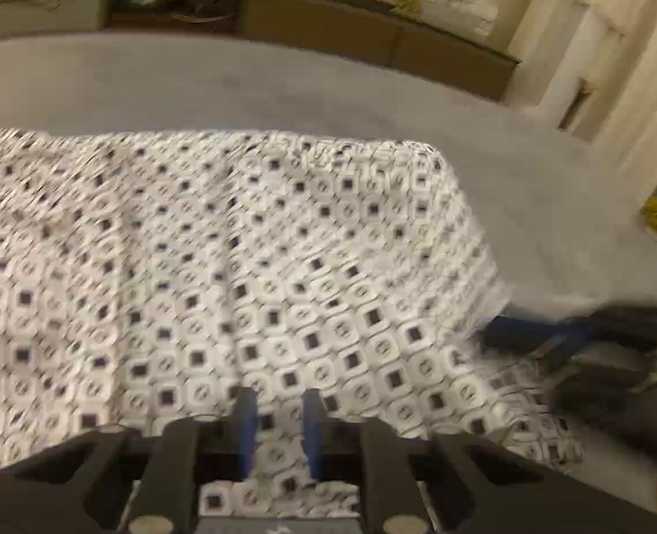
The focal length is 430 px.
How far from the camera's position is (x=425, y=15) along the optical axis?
1595mm

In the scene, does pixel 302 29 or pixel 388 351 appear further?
pixel 302 29

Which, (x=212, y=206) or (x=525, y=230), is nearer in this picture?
(x=212, y=206)

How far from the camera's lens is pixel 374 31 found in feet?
4.77

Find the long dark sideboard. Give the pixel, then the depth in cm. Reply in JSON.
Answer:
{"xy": [277, 10], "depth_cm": 133.3}

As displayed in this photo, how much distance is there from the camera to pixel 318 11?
136.6 centimetres

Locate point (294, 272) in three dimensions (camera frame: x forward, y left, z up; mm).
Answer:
(199, 16, -3)

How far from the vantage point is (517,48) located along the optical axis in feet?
5.53

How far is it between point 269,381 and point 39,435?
0.298 feet

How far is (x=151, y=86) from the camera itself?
32.9cm

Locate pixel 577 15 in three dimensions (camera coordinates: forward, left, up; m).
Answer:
(1.406, -1.102, 1.111)

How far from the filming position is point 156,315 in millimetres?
169

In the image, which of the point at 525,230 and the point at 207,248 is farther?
the point at 525,230

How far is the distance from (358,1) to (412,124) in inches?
50.84

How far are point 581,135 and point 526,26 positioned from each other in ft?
1.92

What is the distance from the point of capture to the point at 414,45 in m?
1.52

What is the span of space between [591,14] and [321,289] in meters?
1.99

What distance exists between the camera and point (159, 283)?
18.1 cm
